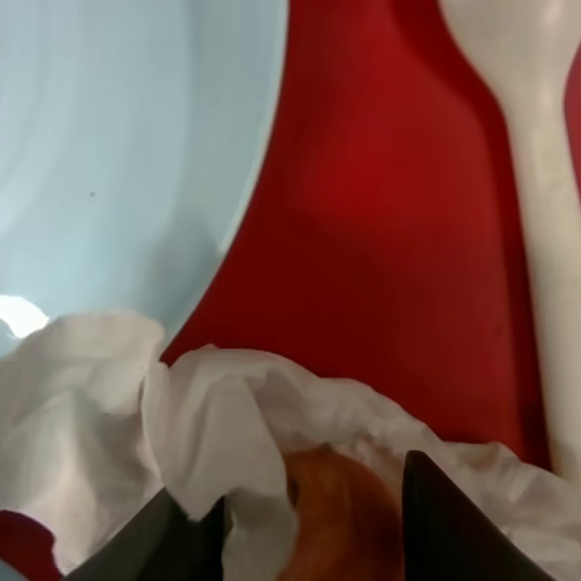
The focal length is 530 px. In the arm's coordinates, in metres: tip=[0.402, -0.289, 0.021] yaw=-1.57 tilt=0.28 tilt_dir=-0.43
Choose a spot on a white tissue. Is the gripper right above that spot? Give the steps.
White tissue: at (84, 426)
Where the gripper would land: (309, 466)
Gap right in the image ≈ -0.038 m
Gap up in the image ≈ 0.014 m
Image right, in the arm's axes = (cos(yaw), sin(yaw)) = (cos(-1.57), sin(-1.57)) = (0.001, -1.000)
Image up, in the arm's axes = (-sin(yaw), cos(yaw)) = (1.000, 0.001)
Move = gap right × image right + gap up × image up = -0.038 × (0.001, -1.000) + 0.014 × (1.000, 0.001) = (0.014, 0.038) m
New position = tip + move = (0.402, -0.289) + (0.014, 0.038) = (0.416, -0.251) m
Length of the move = √(0.014² + 0.038²) = 0.040 m
Lined up (within 0.02 m)? 0.040 ≥ 0.02, so no
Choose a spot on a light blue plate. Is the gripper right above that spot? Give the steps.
Light blue plate: at (34, 134)
Where the gripper would land: (309, 466)
Gap right in the image ≈ -0.051 m
Gap up in the image ≈ 0.060 m
Image right, in the arm's axes = (cos(yaw), sin(yaw)) = (cos(-1.57), sin(-1.57)) = (0.001, -1.000)
Image up, in the arm's axes = (-sin(yaw), cos(yaw)) = (1.000, 0.001)
Move = gap right × image right + gap up × image up = -0.051 × (0.001, -1.000) + 0.060 × (1.000, 0.001) = (0.060, 0.051) m
New position = tip + move = (0.402, -0.289) + (0.060, 0.051) = (0.462, -0.238) m
Length of the move = √(0.060² + 0.051²) = 0.079 m
Lined up (within 0.02 m)? 0.079 ≥ 0.02, so no
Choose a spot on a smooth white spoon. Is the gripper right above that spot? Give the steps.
Smooth white spoon: at (518, 34)
Where the gripper would land: (309, 466)
Gap right in the image ≈ 0.041 m
Gap up in the image ≈ 0.081 m
Image right, in the arm's axes = (cos(yaw), sin(yaw)) = (cos(-1.57), sin(-1.57)) = (0.001, -1.000)
Image up, in the arm's axes = (-sin(yaw), cos(yaw)) = (1.000, 0.001)
Move = gap right × image right + gap up × image up = 0.041 × (0.001, -1.000) + 0.081 × (1.000, 0.001) = (0.081, -0.041) m
New position = tip + move = (0.402, -0.289) + (0.081, -0.041) = (0.483, -0.330) m
Length of the move = √(0.081² + (-0.041)²) = 0.091 m
Lined up (within 0.02 m)? 0.091 ≥ 0.02, so no
